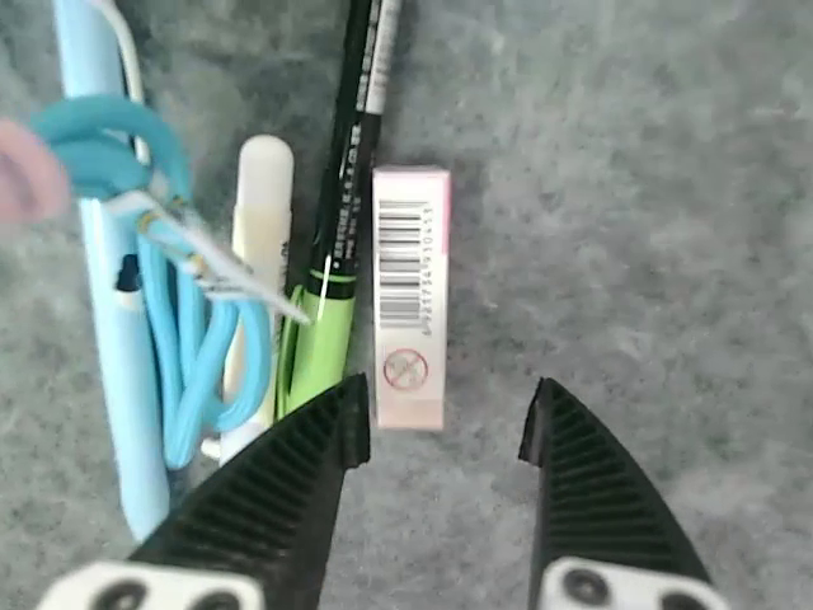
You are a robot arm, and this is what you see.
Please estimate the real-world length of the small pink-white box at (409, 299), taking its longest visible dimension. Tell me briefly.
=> Estimated 6cm.
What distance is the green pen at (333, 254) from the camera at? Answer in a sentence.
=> Its depth is about 13cm.
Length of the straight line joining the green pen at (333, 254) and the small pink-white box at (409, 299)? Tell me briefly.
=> Straight line: 2cm.
